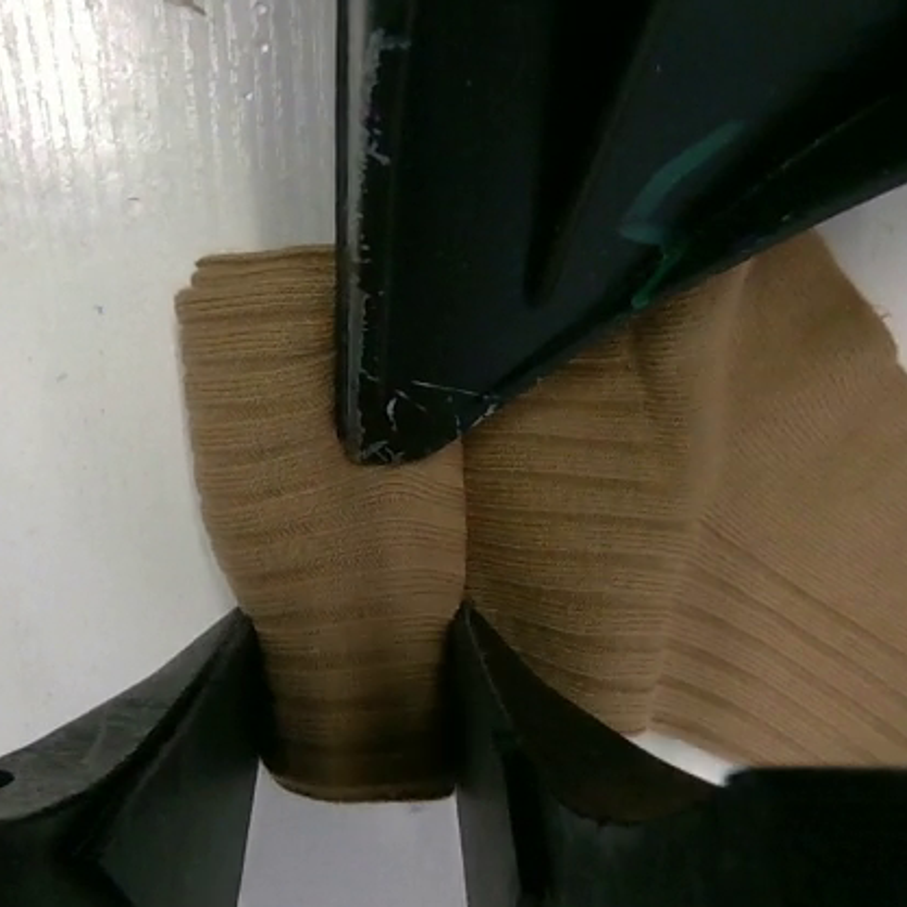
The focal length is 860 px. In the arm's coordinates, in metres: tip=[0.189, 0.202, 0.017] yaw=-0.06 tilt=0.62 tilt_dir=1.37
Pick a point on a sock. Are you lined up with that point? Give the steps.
Sock: at (694, 523)
Where the gripper would land if it went straight down: (354, 623)
Gap right in the image ≈ 0.057 m
Gap up in the image ≈ 0.018 m
Image right, in the arm's axes = (cos(yaw), sin(yaw)) = (cos(-0.06), sin(-0.06)) = (0.998, -0.060)
Image up, in the arm's axes = (-sin(yaw), cos(yaw)) = (0.060, 0.998)
Move = gap right × image right + gap up × image up = 0.057 × (0.998, -0.060) + 0.018 × (0.060, 0.998) = (0.058, 0.015) m
Goal = tip + move = (0.189, 0.202) + (0.058, 0.015) = (0.247, 0.217) m
Distance to move = √(0.058² + 0.015²) = 0.060 m
Lined up (within 0.02 m)? 0.060 ≥ 0.02, so no
